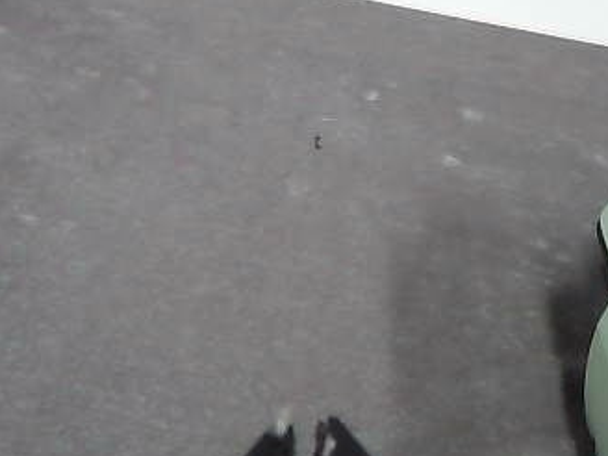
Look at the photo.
The difference in camera distance, the spot at pixel (379,214) minus the spot at pixel (458,356), is 8.0 cm.
From the viewpoint of this photo, the spot at pixel (390,301) is 34.9 cm away.
Seen from the camera, the spot at pixel (273,139) lies at a depth of 45.4 cm.
Relative to the camera, the spot at pixel (527,191) sits at a depth of 45.1 cm.
The distance separating the spot at pixel (6,240) and the spot at pixel (527,191) is roughly 26.5 cm.
